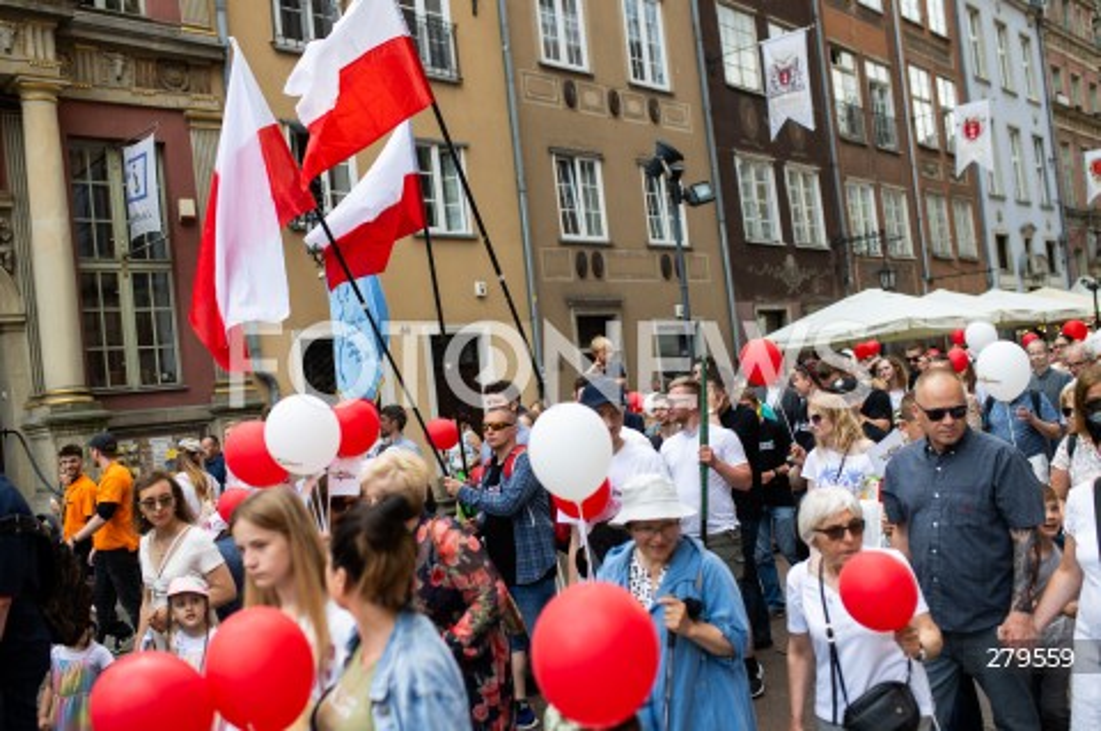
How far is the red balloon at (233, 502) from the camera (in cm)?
646.1
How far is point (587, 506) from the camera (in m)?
5.91
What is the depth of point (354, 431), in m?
6.31
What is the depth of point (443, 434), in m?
9.02
